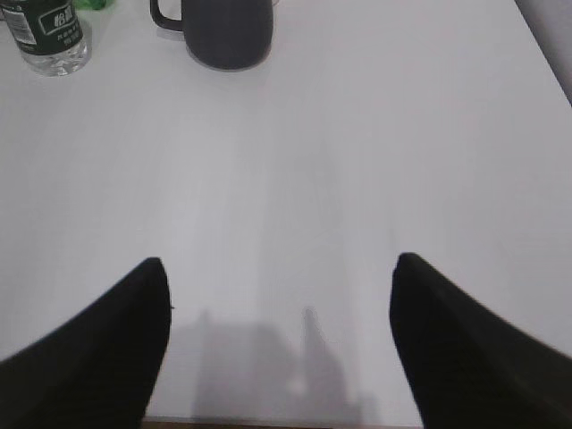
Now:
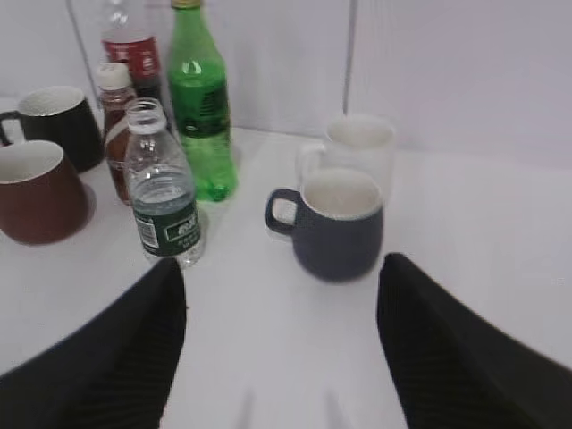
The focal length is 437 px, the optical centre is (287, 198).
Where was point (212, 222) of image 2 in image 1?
[94, 30]
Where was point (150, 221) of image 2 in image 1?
[19, 9]
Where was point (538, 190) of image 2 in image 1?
out of view
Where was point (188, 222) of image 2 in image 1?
[63, 11]
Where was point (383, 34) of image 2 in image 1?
out of view
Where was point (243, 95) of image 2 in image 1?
out of view
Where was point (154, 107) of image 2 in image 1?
out of view
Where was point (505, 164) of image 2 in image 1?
out of view
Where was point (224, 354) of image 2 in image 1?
[128, 136]
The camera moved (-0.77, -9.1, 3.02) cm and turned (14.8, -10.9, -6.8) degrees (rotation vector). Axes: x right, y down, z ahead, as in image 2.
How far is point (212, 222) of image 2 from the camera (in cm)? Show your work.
Match in image 1: (94, 30)
Lens distortion: small
Without the rotation = (94, 30) rotated by (-14.8, 10.9, 6.8) degrees = (208, 142)
Shift in y = 142 - 222 = -80 px
Pixels from centre = 142 - 198 = -56 px
Depth = (focal length × move down - pixels from centre × move ahead) / shift = (437 × (-9.1) - (-56) × 3.02) / (-80) = (-3976.7 - (-169.12)) / (-80) = -3807.58 / (-80) = 47.6 cm
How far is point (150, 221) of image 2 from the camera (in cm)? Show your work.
Match in image 1: (19, 9)
Lens distortion: small
Without the rotation = (19, 9) rotated by (-14.8, 10.9, 6.8) degrees = (151, 121)
Shift in y = 121 - 221 = -100 px
Pixels from centre = 121 - 198 = -77 px
Depth = (focal length × move down - pixels from centre × move ahead) / shift = (437 × (-9.1) - (-77) × 3.02) / (-100) = (-3976.7 - (-232.54)) / (-100) = -3744.16 / (-100) = 37.4 cm
